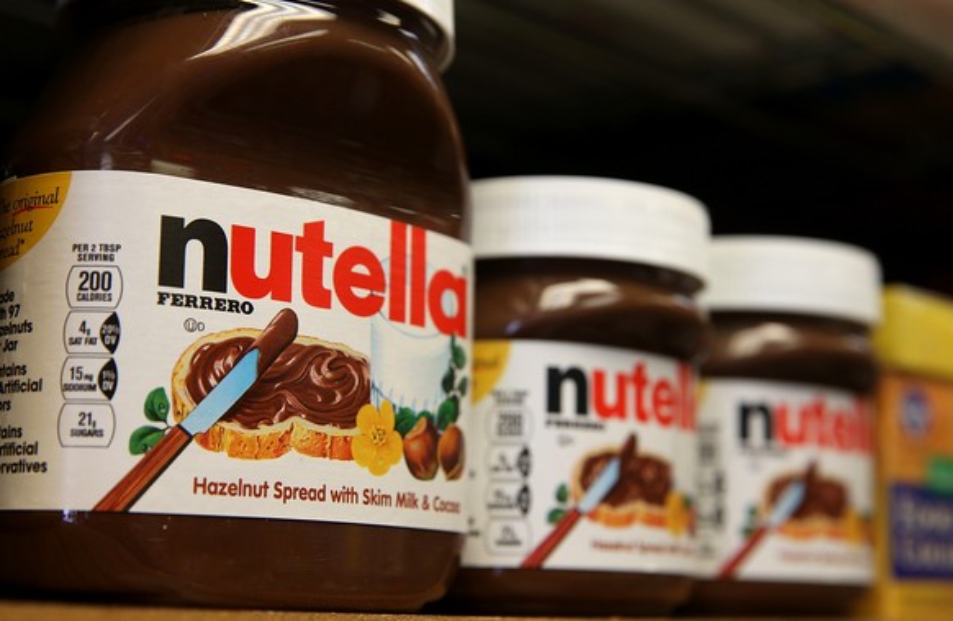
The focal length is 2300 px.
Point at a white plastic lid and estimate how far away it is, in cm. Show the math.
Location: (590, 222)
Edges: (474, 210), (708, 233)
Apparent size = √((708 − 474)² + (233 − 210)²) = 235 px
True size ≈ 6.7 cm
Distance = focal length × true size ÷ apparent size = 2300 × 6.7 ÷ 235 = 65.6 cm
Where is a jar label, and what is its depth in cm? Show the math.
Location: (582, 459)
Edges: (492, 341), (668, 572)
Apparent size = √((668 − 492)² + (572 − 341)²) = 290 px
True size ≈ 8.0 cm
Distance = focal length × true size ÷ apparent size = 2300 × 8.0 ÷ 290 = 63.4 cm
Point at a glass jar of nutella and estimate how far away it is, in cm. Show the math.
Location: (788, 426)
Edges: (775, 613), (794, 240)
Apparent size = √((794 − 775)² + (613 − 240)²) = 373 px
True size ≈ 11.9 cm
Distance = focal length × true size ÷ apparent size = 2300 × 11.9 ÷ 373 = 73.4 cm
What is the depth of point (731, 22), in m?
0.762
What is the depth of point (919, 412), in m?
0.795
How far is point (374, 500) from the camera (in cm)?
55.4
